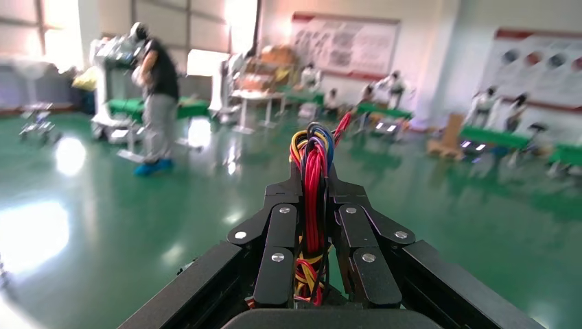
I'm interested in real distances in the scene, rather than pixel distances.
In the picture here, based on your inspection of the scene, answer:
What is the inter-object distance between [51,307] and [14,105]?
4.924 meters

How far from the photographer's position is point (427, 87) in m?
8.337

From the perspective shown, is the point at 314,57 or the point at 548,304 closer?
the point at 548,304

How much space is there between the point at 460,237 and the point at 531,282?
69.8 centimetres

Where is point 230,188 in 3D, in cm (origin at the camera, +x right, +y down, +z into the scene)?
(-69.7, 23.2, 330.3)

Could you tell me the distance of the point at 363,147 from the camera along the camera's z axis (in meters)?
6.386

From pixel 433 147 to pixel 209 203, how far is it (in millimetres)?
5675

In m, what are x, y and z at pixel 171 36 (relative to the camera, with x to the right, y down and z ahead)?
(-2.814, -3.023, 6.844)

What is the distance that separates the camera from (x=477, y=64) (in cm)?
771.6

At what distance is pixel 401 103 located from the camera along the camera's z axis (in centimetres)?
869.7

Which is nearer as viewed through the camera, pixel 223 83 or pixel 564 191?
pixel 564 191

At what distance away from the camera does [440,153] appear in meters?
6.681

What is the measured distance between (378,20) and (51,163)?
811.4 cm

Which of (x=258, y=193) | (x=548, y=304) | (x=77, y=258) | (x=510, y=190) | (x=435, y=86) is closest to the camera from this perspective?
(x=77, y=258)

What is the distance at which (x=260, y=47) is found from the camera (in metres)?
9.538

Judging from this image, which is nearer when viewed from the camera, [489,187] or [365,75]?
[489,187]

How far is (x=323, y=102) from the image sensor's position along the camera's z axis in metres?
9.078

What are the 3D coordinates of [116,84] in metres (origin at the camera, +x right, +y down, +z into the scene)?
(-2.517, -1.184, 4.220)

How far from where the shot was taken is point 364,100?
8703mm

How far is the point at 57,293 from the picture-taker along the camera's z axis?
1.703 meters

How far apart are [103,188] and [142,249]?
1.193 m

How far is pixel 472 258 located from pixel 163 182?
321.2cm

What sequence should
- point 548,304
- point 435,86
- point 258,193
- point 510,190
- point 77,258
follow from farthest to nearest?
point 435,86 > point 510,190 > point 258,193 > point 548,304 > point 77,258
